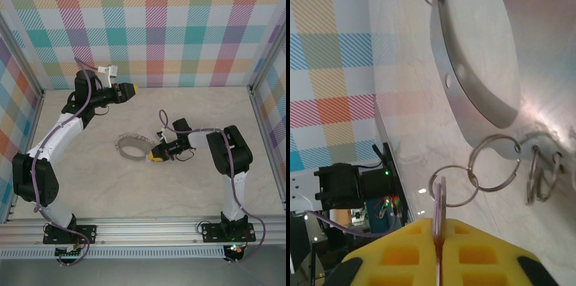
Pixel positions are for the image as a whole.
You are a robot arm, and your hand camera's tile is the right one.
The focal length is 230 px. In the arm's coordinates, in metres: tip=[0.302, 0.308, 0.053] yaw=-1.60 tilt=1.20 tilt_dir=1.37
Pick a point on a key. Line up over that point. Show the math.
Key: at (437, 205)
Going straight down, the gripper lands at: (525, 208)
Error right in the image ≈ 0.006 m (measured parallel to the ground, though from here the point appears left of the landing spot)
Error up in the image ≈ 0.016 m
Image right, in the arm's axes = (cos(yaw), sin(yaw)) = (cos(-1.60), sin(-1.60)) = (-0.029, -1.000)
Image up, in the arm's axes = (-sin(yaw), cos(yaw)) = (1.000, -0.029)
Move = error right * image right + error up * image up = 0.006 * (-0.029, -1.000) + 0.016 * (1.000, -0.029) = (0.016, -0.006) m
New position = tip + move = (0.302, 0.308) + (0.016, -0.006) = (0.318, 0.302) m
Length of the move = sqrt(0.016^2 + (-0.006)^2) = 0.017 m
Lined up to begin with (within 0.02 m)? 0.017 < 0.02, so yes
